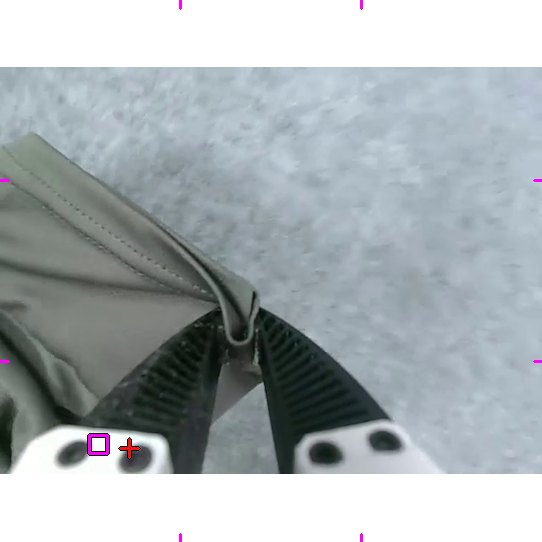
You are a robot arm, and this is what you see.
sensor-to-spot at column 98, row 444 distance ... 7.3 cm
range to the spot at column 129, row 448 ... 7.3 cm
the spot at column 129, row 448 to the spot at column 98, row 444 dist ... 0.6 cm
